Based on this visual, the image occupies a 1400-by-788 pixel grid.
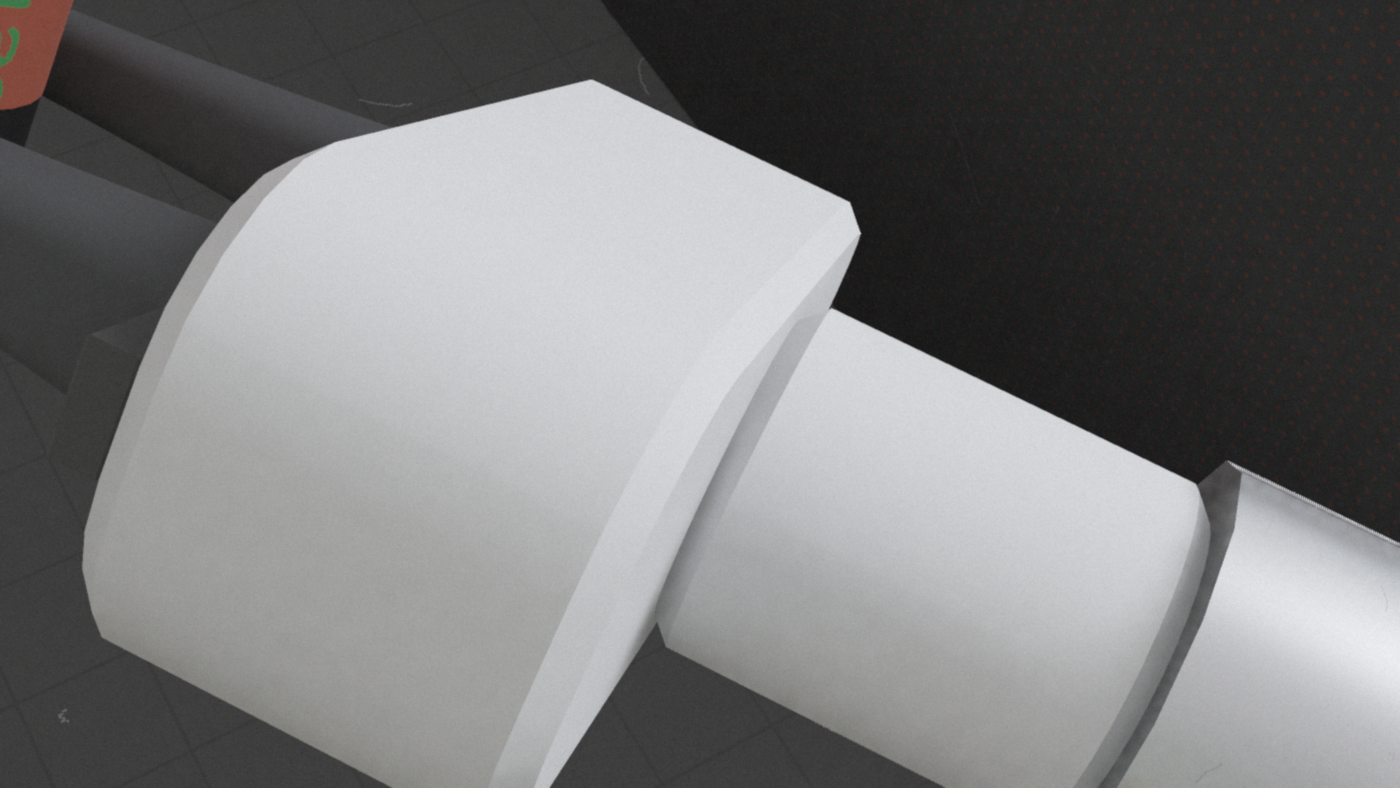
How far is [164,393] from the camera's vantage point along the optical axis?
0.165 metres

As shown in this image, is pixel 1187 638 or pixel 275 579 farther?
pixel 1187 638

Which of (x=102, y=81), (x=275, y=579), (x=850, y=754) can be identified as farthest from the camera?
(x=850, y=754)

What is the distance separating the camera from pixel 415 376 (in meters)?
0.163

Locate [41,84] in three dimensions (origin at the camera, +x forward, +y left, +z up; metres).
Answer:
(0.246, 0.086, 0.041)

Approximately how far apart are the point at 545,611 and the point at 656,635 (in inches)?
17.71

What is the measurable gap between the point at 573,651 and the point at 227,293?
4.4cm

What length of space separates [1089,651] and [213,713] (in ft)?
1.409

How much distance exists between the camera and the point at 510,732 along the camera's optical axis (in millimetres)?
166

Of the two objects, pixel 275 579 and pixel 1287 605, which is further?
pixel 1287 605

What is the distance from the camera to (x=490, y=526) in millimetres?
162

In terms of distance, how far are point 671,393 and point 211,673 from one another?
0.168 ft

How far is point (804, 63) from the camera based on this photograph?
1.083 meters

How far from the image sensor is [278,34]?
2.416 ft

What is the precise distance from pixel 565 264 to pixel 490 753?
1.78 inches

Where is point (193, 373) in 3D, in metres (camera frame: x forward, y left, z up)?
(0.164, 0.044, 0.002)

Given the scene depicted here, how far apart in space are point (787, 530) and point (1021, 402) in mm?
36

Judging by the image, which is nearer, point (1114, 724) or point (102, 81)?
point (1114, 724)

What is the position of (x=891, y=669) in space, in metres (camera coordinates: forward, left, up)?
(0.208, -0.021, -0.031)

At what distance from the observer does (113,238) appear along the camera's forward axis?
0.615 feet

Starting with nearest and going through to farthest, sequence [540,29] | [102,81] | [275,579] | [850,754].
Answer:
[275,579] < [102,81] < [850,754] < [540,29]

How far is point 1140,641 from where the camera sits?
203 mm

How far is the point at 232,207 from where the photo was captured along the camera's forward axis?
17.1 centimetres
